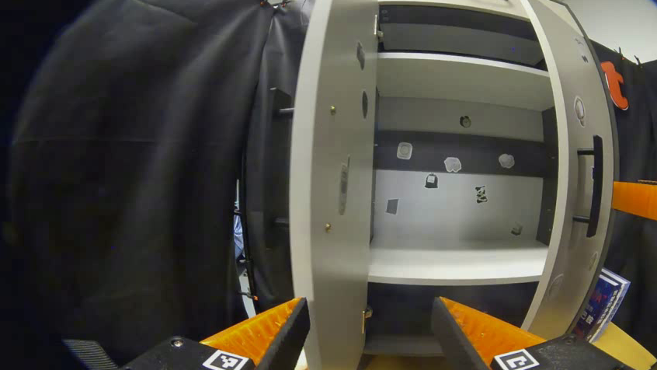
> Determine whether the white cabinet seen at (453, 265) is positioned at a distance of less than 0.9m from the camera.
a) No b) Yes
b)
> The spot at (532, 109) and the spot at (313, 288): which is further from the camera?
a) the spot at (313, 288) b) the spot at (532, 109)
b)
> What depth does the camera see the spot at (212, 122) at?
a) 0.701m b) 1.247m
a)
> camera to the spot at (217, 36) distance pls
a) 0.143m b) 0.298m c) 0.617m
c)
